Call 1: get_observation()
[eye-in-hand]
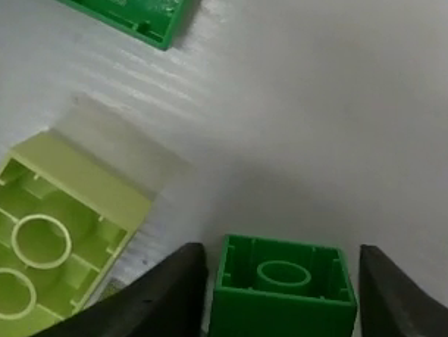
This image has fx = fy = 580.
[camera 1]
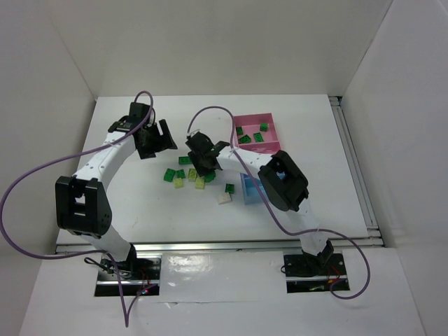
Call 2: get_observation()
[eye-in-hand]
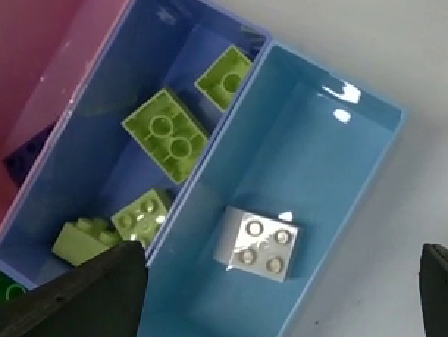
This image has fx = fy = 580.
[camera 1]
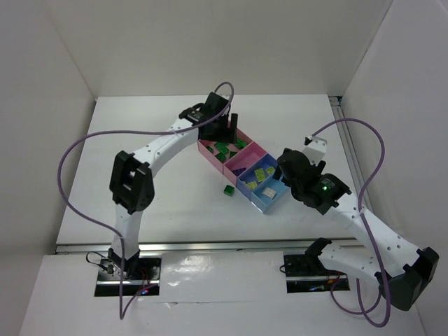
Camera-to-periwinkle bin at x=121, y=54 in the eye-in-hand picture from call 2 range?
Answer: 309 millimetres.
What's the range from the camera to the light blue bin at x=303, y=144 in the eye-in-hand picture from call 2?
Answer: 333 millimetres.
